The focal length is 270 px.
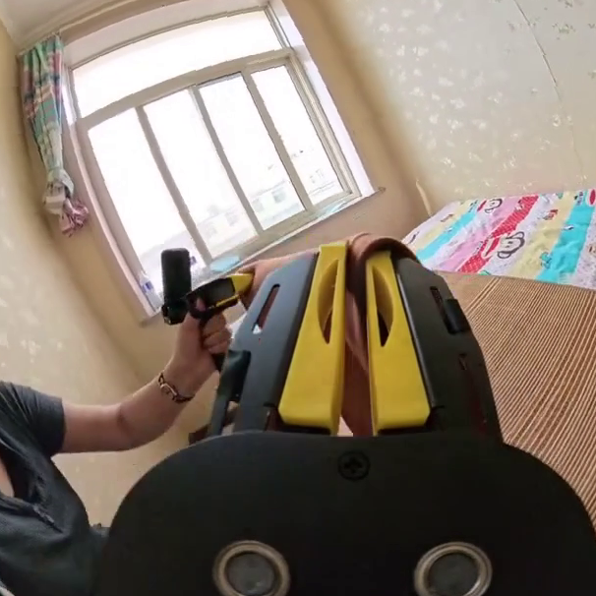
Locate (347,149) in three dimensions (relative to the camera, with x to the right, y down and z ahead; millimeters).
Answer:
(362, -1167, 1914)

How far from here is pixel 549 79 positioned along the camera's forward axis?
1.981ft

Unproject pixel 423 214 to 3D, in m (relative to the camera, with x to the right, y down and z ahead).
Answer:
(1.011, -0.665, 1.985)

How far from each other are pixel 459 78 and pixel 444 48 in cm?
21.1

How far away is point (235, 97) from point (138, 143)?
2.623 ft

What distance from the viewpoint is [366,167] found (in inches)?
74.28

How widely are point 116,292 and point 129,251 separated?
0.29 metres

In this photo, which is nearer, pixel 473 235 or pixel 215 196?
pixel 473 235

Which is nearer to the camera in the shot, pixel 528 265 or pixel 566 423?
pixel 566 423

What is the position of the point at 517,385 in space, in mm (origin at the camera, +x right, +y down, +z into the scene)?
(446, 205, 443)

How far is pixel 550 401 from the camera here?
364 millimetres

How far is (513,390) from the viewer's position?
0.44m

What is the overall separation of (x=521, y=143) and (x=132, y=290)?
8.024ft

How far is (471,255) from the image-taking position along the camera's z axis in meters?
0.97

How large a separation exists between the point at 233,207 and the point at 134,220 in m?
0.71

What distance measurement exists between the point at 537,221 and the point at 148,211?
2249mm

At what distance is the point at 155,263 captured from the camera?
1.75m

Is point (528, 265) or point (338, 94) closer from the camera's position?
point (528, 265)

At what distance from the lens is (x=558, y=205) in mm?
815

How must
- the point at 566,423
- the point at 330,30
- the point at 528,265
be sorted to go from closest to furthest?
1. the point at 566,423
2. the point at 528,265
3. the point at 330,30

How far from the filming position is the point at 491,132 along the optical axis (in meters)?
1.07

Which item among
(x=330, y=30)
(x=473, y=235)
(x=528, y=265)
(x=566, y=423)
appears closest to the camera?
(x=566, y=423)

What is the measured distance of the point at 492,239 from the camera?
0.96 m
